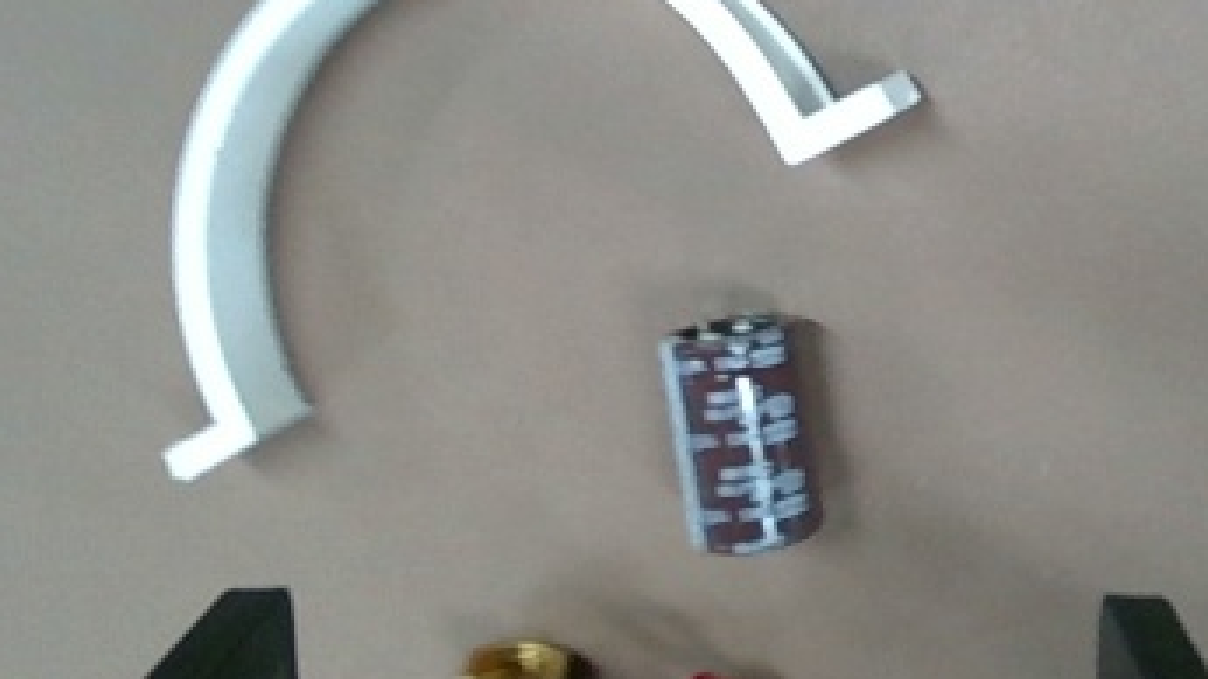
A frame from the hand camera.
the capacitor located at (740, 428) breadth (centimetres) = 2.8
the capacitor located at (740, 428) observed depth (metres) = 0.284
